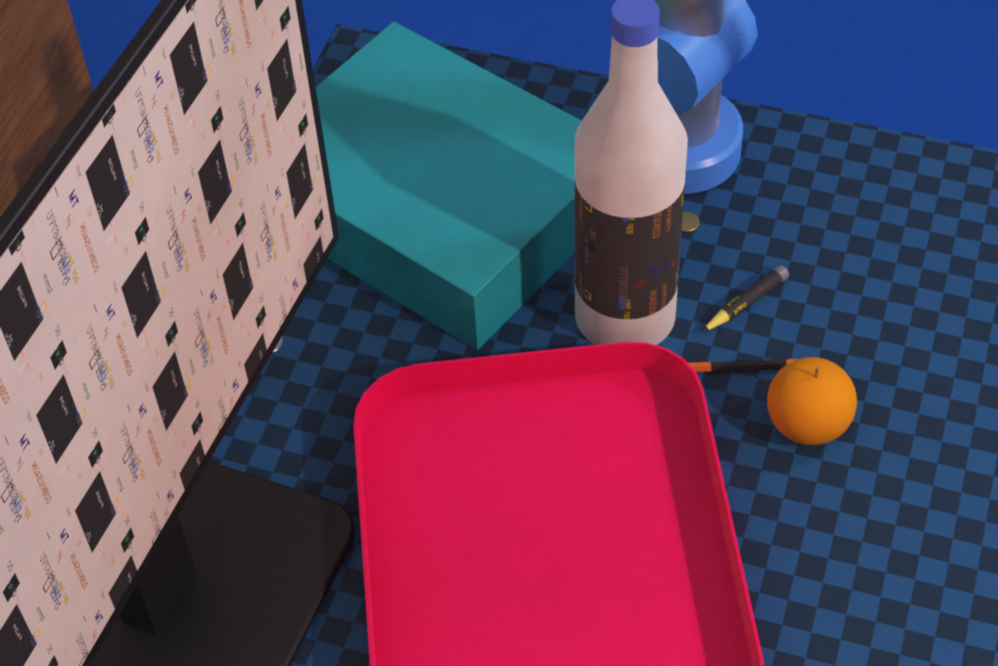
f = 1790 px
**Question:** Give the depth of the bottle near column 629, row 193 relative to the camera. Use m. Round it.
**Answer:** 1.2

**Question:** How far away from the viewer does the pencil near column 740, row 365 sit? Use m. Round it.
**Answer:** 1.3

**Question:** Not the pixel distance, the real one: how far is the coin near column 689, row 221 from the box near column 446, row 182? Use m. Round it.
**Answer:** 0.2

**Question:** How far does the coin near column 689, row 221 lie from the point of view of this shot? Use m. Round it.
**Answer:** 1.4

